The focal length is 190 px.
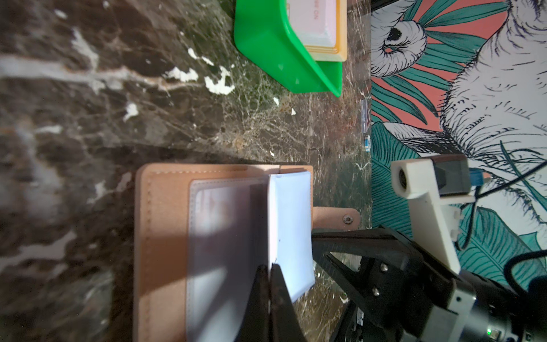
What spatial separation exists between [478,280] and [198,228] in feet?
0.74

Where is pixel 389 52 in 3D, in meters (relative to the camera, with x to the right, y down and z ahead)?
(0.385, -0.334, 0.605)

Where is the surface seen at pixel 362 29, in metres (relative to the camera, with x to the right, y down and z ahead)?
(0.226, -0.300, 0.454)

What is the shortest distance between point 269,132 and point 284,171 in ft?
0.11

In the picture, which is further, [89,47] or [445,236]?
[445,236]

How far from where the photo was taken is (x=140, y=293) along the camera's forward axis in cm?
6.7

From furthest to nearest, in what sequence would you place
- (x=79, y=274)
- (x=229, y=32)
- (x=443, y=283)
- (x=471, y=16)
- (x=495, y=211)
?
1. (x=471, y=16)
2. (x=495, y=211)
3. (x=443, y=283)
4. (x=229, y=32)
5. (x=79, y=274)

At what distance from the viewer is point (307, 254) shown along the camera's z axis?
0.17 meters

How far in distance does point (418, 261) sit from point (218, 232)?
0.16 meters

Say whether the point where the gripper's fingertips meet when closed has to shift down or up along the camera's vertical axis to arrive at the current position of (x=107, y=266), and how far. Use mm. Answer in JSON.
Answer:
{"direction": "up", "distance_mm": 18}

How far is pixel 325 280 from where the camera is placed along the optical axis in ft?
0.78

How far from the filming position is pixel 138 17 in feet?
0.25

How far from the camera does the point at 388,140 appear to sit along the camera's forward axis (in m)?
0.60

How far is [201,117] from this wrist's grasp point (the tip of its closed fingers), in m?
0.08

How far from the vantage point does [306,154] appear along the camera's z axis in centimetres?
19.9

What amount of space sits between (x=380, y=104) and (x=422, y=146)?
16.8 cm

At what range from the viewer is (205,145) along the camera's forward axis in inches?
3.93

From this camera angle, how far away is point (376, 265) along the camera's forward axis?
170mm

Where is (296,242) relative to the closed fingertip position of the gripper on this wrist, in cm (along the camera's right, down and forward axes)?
(2.4, 0.8, 6.0)

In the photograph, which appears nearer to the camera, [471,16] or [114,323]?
[114,323]

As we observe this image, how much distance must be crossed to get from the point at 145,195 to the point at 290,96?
139 mm

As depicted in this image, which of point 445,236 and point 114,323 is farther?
point 445,236

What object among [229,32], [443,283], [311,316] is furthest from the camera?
[311,316]

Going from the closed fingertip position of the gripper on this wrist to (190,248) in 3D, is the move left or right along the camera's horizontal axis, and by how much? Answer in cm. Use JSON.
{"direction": "left", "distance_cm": 3.1}

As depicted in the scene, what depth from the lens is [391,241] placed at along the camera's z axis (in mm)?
171

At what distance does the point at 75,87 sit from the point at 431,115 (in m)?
0.71

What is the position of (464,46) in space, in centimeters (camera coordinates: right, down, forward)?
(51.8, -29.1, 50.3)
